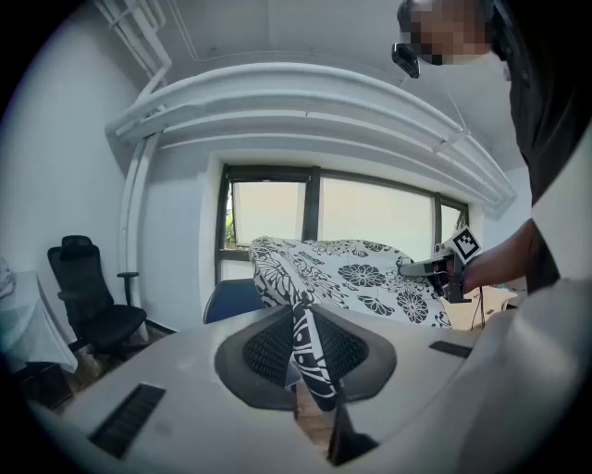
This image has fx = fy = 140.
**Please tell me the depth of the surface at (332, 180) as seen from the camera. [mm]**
approx. 1279 mm

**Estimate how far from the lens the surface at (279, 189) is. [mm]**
approx. 1343 mm

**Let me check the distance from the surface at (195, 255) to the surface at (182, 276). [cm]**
approx. 22.8 cm

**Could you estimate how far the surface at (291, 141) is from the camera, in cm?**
approx. 97.4 cm

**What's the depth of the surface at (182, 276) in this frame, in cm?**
approx. 90.9 cm

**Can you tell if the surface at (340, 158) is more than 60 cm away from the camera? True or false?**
true

